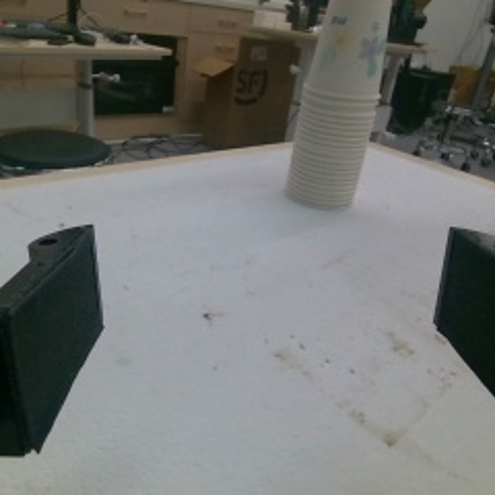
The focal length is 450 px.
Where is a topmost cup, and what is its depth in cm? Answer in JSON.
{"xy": [345, 71], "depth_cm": 39.2}
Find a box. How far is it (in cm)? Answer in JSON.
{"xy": [248, 91], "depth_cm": 270.3}
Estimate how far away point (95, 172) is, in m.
0.46
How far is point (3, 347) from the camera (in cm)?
6.3
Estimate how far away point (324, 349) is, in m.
0.26
